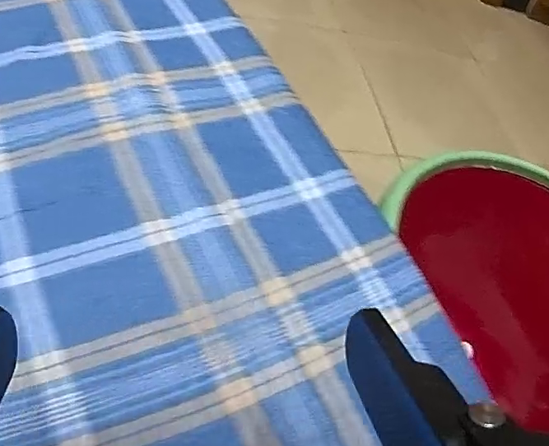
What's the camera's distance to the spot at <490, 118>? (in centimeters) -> Approximately 141.1 centimeters.
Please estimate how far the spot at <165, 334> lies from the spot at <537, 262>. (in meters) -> Close to 0.367 meters.
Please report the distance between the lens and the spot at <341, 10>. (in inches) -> Roughly 60.4 inches.
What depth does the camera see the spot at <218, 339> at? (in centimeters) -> I'd estimate 21.2 centimeters.
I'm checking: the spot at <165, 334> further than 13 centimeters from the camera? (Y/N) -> Y
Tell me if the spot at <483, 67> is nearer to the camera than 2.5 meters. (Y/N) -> Y
